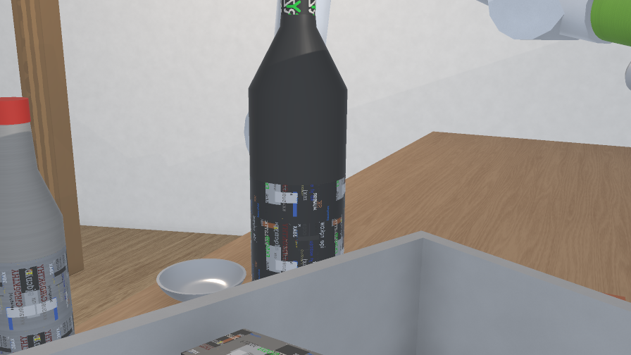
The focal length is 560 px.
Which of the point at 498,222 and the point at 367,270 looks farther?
the point at 498,222

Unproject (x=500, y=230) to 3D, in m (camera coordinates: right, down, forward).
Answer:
(0.278, 0.080, 0.839)

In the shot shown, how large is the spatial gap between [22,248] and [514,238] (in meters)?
0.641

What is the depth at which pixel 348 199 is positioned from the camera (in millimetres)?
993

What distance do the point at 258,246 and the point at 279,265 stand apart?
0.027 m

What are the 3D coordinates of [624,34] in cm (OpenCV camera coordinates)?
(22.8, -10.6, 41.1)

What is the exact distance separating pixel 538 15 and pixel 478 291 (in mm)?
237

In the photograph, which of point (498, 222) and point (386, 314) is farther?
point (498, 222)

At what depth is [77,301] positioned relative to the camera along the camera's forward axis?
256.7cm

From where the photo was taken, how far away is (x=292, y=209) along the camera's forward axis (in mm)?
477

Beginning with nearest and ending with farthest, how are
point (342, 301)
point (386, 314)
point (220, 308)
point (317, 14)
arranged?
point (220, 308) → point (342, 301) → point (386, 314) → point (317, 14)

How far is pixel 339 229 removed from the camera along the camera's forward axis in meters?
0.504

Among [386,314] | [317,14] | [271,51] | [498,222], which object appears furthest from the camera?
[498,222]

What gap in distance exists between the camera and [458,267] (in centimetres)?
42.8

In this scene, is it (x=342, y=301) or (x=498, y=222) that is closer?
(x=342, y=301)

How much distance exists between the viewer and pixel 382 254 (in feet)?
1.393

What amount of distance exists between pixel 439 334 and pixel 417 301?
0.030 metres

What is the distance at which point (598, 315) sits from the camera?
1.136 feet

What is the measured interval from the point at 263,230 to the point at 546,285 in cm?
23.6

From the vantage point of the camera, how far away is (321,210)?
483mm

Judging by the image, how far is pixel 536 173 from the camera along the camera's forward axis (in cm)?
120.6

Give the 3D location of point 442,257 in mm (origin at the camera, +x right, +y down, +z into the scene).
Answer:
(100, 63, 439)

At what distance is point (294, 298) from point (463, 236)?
49.3cm
